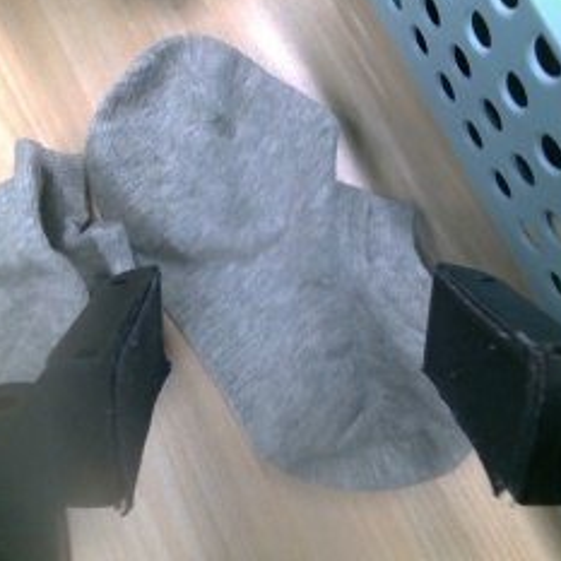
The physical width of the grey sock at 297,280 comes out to 75 mm.
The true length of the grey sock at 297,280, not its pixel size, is 145 mm.
